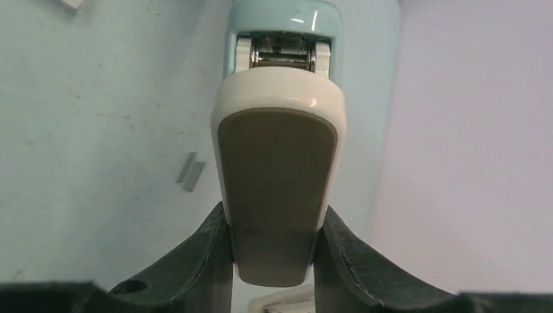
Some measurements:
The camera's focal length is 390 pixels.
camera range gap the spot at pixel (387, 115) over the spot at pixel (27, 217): 60.5 cm.
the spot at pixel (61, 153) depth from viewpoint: 19.5 cm.
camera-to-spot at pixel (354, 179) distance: 61.4 cm.
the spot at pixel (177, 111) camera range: 26.6 cm.
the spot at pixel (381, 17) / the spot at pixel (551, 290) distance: 52.7 cm.
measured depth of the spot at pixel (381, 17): 72.1 cm.
